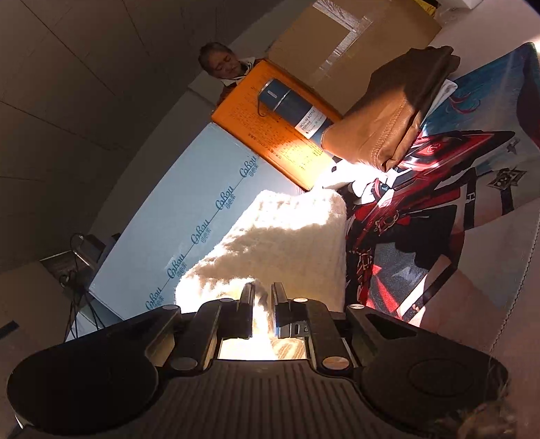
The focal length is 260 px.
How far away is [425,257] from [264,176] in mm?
432

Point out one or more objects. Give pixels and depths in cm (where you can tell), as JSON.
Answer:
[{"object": "orange box", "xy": [268, 134], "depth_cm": 54.9}, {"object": "printed mat", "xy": [441, 204], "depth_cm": 16.5}, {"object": "folded brown garment", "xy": [396, 110], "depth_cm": 25.3}, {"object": "cream knitted sweater", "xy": [285, 245]}, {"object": "blue vacuum bottle", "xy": [290, 108], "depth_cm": 48.8}]

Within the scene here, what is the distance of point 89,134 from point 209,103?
205.5 centimetres

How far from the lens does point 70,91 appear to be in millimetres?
1517

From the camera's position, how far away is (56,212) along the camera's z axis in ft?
7.76

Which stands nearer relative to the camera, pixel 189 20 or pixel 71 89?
pixel 71 89

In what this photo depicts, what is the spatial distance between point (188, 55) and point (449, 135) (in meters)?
3.68

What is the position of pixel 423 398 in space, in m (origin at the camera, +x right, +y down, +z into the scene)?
(0.034, 0.038, 0.039)

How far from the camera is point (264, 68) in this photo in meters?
0.53

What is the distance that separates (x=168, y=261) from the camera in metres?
0.48

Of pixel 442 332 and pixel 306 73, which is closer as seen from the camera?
pixel 442 332

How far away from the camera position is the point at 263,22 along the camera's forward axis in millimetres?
3559

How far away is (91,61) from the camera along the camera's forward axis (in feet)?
4.93

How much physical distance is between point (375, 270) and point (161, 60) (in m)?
3.27

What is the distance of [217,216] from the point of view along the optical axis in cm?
51.5

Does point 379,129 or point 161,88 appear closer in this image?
point 379,129

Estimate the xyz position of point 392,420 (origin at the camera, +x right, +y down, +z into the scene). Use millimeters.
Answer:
(25, 39, 35)

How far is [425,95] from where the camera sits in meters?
0.23
